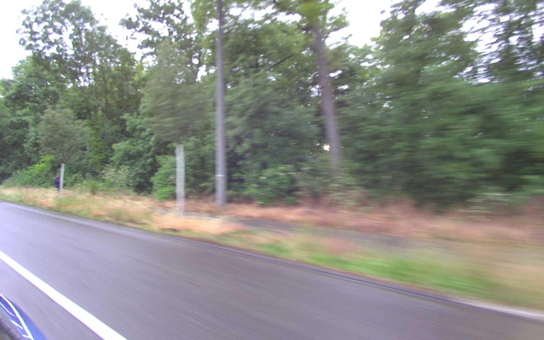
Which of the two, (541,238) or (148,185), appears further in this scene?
(148,185)

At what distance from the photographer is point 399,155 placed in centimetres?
1259

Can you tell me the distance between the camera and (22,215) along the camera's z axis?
40.5 ft

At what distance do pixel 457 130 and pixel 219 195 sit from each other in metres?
11.3

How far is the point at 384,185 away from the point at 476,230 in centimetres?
485

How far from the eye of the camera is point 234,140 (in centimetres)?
1579

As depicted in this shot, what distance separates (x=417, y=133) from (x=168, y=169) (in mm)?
15489

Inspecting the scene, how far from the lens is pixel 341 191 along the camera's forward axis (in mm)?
11765

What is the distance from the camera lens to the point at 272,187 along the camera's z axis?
1321 cm

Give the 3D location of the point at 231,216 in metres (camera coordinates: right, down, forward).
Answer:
(-1.67, 1.83, 12.42)

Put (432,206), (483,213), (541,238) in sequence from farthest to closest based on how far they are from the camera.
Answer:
1. (432,206)
2. (483,213)
3. (541,238)

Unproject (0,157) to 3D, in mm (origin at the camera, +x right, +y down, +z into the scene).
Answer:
(-41721, -1824, 45074)

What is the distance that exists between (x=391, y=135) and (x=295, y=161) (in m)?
4.36

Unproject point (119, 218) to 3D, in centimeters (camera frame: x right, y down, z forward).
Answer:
(-500, 155, 982)

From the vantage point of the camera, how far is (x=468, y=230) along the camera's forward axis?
26.1 ft

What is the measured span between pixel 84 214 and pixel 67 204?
295 centimetres

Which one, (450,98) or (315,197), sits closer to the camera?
(450,98)

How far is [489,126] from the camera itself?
9493 mm

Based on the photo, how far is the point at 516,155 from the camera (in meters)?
9.25

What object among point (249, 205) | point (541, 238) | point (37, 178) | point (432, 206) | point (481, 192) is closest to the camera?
point (541, 238)

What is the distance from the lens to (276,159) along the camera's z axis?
47.4 ft

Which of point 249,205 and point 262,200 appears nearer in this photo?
point 262,200

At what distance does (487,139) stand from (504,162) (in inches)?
31.3
